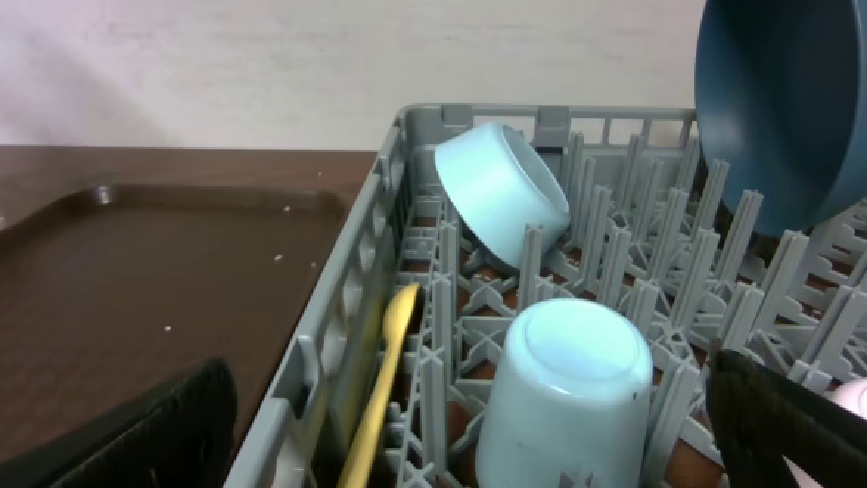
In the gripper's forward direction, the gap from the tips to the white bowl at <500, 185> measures 0.228 m.
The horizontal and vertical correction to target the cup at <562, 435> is 0.036 m to the right and 0.071 m down.
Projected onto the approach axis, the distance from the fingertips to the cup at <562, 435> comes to 0.053 m.
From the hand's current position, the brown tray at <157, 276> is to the left.
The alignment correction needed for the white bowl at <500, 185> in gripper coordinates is 0.024 m to the right and 0.040 m down.
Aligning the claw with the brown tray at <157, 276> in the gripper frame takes 0.249 m to the left and 0.130 m down.
